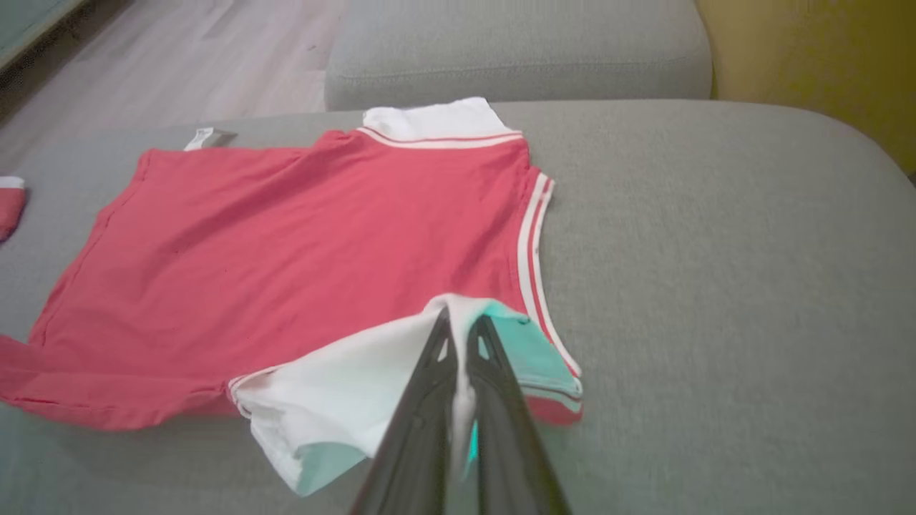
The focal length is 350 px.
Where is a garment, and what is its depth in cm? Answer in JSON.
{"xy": [268, 249], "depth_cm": 28.6}
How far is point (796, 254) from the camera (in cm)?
24.2
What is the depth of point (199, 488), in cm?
21.8
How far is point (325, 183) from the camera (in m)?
0.319
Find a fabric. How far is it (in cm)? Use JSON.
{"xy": [421, 52], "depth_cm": 47.7}
